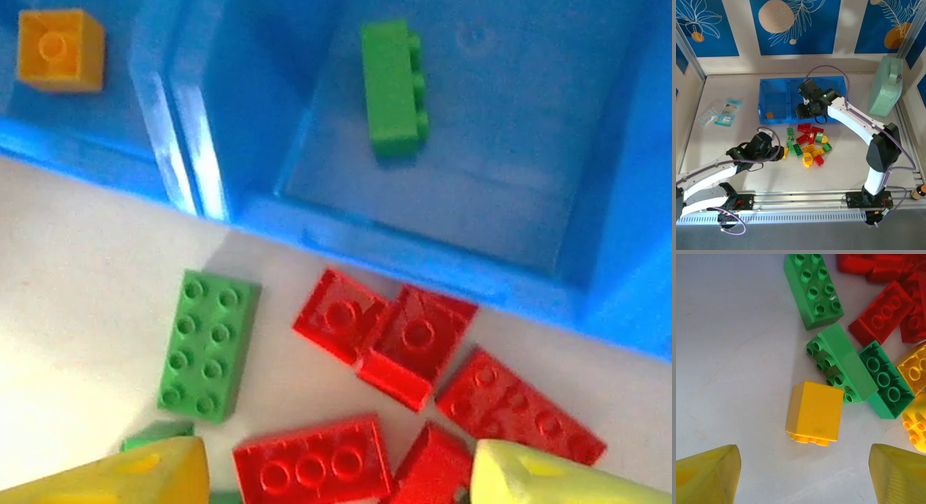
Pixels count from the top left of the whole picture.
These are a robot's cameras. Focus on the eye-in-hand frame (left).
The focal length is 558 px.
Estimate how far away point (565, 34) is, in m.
0.24
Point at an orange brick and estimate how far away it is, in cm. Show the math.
Location: (60, 48)
Edge pixels: (61, 11), (61, 93)
Size in the image = 93 - 11 = 82 px
Actual size: about 3.6 cm
Depth = focal length * actual size / size in the image = 558 * 3.6 / 82 = 24.5 cm
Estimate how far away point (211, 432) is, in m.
0.26
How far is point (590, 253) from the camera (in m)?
0.20
